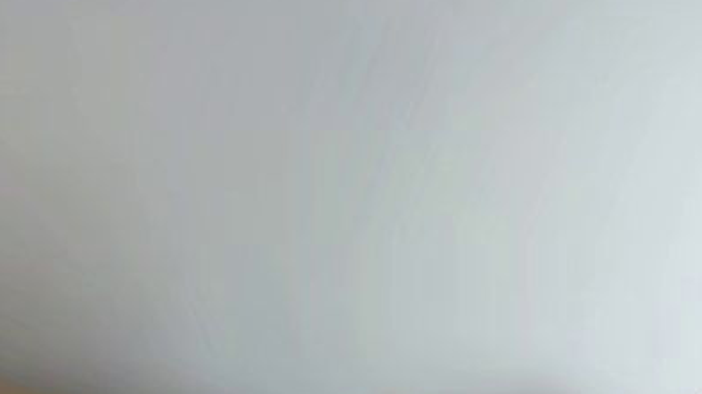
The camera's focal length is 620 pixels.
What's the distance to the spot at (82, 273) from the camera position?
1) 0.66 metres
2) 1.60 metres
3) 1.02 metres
1
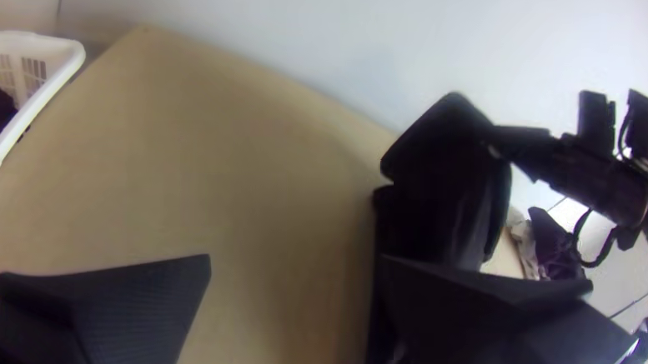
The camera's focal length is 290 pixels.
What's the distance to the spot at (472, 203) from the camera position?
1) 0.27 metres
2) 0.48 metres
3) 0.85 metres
1
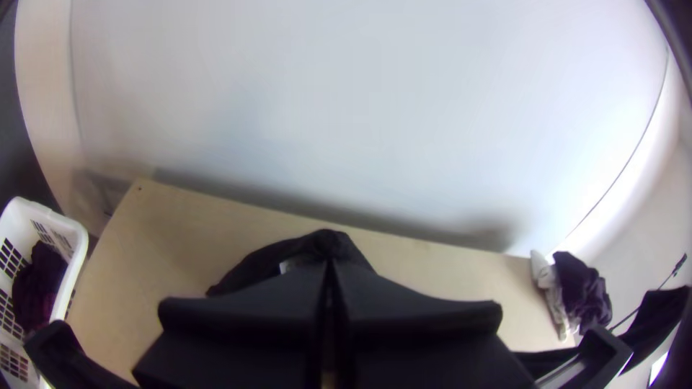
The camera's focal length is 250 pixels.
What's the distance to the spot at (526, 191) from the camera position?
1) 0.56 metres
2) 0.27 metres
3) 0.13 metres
1
